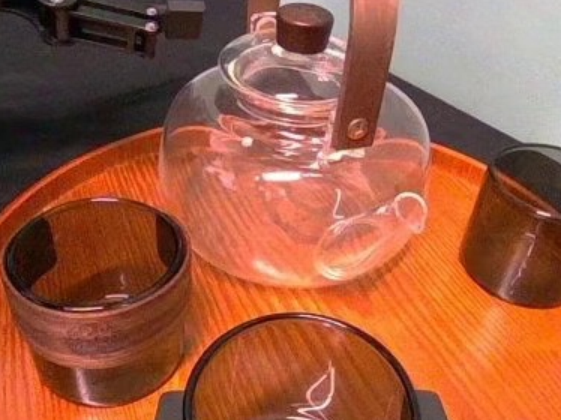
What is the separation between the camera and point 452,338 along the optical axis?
27.9 cm

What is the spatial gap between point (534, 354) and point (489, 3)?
0.279 meters

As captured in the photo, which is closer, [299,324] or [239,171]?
[299,324]

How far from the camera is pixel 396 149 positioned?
0.279m

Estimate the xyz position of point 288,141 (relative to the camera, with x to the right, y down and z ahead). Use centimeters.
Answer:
(0.4, -3.0, 26.2)

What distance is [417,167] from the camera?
0.953 feet

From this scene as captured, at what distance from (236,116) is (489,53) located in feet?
0.872

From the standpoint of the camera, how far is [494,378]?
261 millimetres

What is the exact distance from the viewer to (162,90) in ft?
1.548

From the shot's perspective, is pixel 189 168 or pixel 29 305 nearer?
pixel 29 305

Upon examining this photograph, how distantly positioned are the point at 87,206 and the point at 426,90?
350 mm

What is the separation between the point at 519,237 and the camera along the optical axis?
0.283 m

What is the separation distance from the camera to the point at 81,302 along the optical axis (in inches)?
10.66

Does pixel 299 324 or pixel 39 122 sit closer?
pixel 299 324

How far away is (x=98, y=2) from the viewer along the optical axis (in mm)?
276

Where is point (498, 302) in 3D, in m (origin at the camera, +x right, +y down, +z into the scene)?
(0.112, 0.047, 0.300)

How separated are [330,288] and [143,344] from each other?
0.114 metres
